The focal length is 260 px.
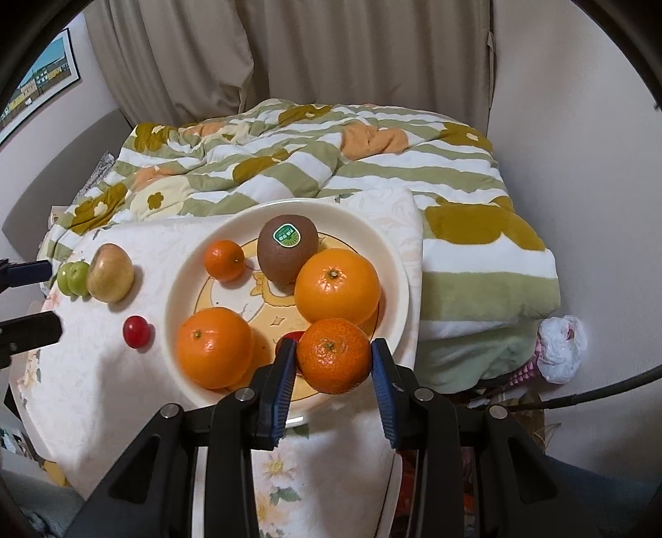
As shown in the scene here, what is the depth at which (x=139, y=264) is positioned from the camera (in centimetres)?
27.0

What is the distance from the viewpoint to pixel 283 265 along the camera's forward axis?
19.1cm

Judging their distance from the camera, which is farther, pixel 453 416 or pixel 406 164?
pixel 406 164

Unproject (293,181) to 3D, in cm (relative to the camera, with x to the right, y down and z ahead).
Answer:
(-8.8, -23.9, 55.8)

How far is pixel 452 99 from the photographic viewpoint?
90.6 cm

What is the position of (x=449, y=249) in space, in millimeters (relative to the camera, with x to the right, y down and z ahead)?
(183, -52, 363)

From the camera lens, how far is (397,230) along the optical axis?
0.764ft

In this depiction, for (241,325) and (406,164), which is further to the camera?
(406,164)

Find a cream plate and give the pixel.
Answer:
(185, 270)

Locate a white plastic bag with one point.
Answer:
(560, 347)

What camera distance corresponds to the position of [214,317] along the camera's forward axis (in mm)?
155

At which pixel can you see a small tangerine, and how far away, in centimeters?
(224, 260), 20.3 centimeters

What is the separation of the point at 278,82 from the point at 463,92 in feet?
3.05

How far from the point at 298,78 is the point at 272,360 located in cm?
135.4

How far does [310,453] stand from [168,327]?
0.482ft

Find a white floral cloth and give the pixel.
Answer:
(103, 392)

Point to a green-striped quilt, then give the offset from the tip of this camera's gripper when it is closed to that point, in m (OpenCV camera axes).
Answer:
[310,149], offset (-0.056, -0.398, 0.491)

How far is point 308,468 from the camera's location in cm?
13.7

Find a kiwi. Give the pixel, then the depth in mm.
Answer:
(287, 252), 189 mm

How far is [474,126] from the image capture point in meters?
0.90

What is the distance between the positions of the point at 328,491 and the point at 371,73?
4.492 feet

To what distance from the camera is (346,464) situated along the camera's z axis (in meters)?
0.13
